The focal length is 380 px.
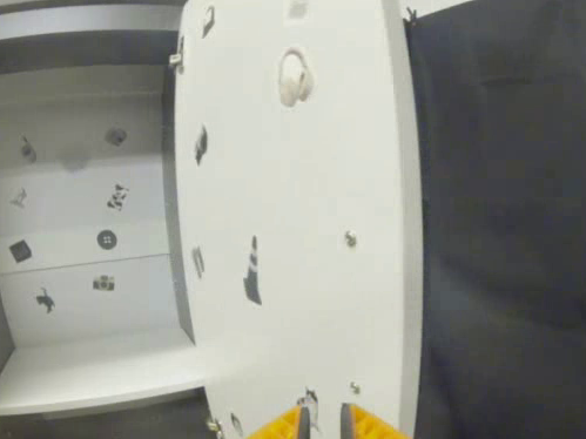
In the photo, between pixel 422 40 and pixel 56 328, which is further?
pixel 422 40

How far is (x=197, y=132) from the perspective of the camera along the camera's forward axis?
14.44 inches

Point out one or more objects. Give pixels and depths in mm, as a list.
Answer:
- white cabinet door (301, 209): 203 mm

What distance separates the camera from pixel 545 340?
0.752 metres

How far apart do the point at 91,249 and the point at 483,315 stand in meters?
0.962

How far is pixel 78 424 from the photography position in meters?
0.555

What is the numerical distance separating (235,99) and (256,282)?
0.156 meters

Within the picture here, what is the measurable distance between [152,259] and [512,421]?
1032mm

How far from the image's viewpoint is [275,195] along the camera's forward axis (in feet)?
0.749

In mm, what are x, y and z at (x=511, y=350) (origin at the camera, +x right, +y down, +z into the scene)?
(568, 382, 832)

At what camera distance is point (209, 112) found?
33.2cm

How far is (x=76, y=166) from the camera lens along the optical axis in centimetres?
64.8

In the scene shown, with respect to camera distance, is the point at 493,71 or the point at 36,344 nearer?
the point at 36,344

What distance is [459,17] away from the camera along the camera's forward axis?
983 mm

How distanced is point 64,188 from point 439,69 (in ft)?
3.564

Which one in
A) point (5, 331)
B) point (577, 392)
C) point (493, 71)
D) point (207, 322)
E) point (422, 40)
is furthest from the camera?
point (422, 40)

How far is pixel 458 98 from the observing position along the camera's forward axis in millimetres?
1012

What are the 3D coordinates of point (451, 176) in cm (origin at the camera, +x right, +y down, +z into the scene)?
(45.0, -15.0, 103.6)
